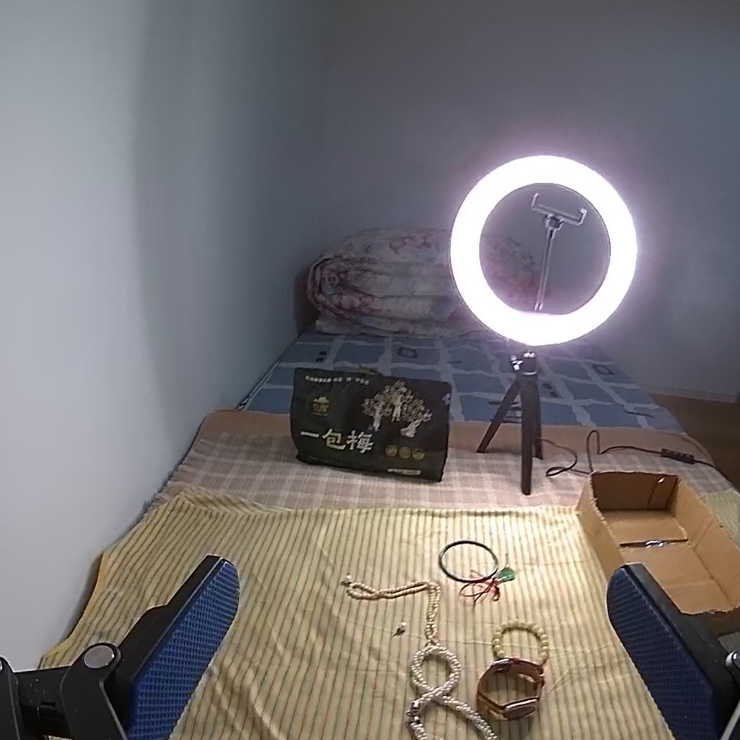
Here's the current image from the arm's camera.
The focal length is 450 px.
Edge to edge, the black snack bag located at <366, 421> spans 0.146 m.
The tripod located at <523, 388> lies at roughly 0.639 m from the camera.
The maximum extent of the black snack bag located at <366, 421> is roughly 0.237 m.
